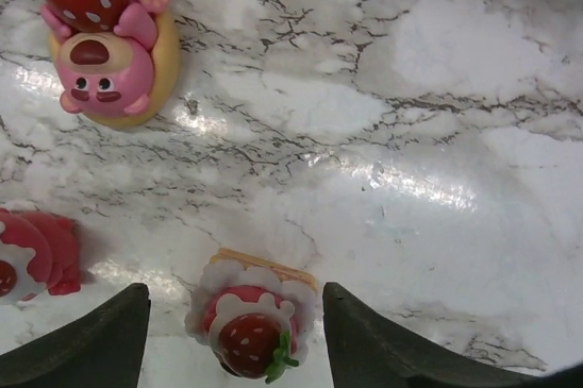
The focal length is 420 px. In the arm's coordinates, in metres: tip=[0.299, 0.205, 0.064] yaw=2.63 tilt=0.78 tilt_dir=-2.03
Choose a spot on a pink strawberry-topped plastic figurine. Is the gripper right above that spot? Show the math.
Pink strawberry-topped plastic figurine: pixel (252, 310)
Spot straight below the gripper: (235, 292)
Offset right in the image ≈ 0.007 m
Offset up in the image ≈ -0.004 m
Image right, in the arm's axes = (cos(yaw), sin(yaw)) = (cos(2.63), sin(2.63)) = (-0.872, 0.490)
Image up, in the arm's axes = (-sin(yaw), cos(yaw)) = (-0.490, -0.872)
Move = offset right · image right + offset up · image up = 0.007 · (-0.872, 0.490) + (-0.004) · (-0.490, -0.872) = (-0.004, 0.007) m
Goal = tip + move = (0.299, 0.205) + (-0.004, 0.007) = (0.295, 0.212) m
Length of the move = √((-0.004)² + 0.007²) = 0.008 m
Lined up (within 0.02 m)? 0.008 < 0.02, so yes
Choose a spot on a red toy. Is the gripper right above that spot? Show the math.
Red toy: pixel (11, 257)
Spot straight below the gripper: (235, 292)
Offset right in the image ≈ -0.079 m
Offset up in the image ≈ 0.014 m
Image right, in the arm's axes = (cos(yaw), sin(yaw)) = (cos(2.63), sin(2.63)) = (-0.872, 0.490)
Image up, in the arm's axes = (-sin(yaw), cos(yaw)) = (-0.490, -0.872)
Move = offset right · image right + offset up · image up = -0.079 · (-0.872, 0.490) + 0.014 · (-0.490, -0.872) = (0.062, -0.051) m
Goal = tip + move = (0.299, 0.205) + (0.062, -0.051) = (0.361, 0.154) m
Length of the move = √(0.062² + (-0.051)²) = 0.080 m
Lined up (within 0.02 m)? 0.080 ≥ 0.02, so no
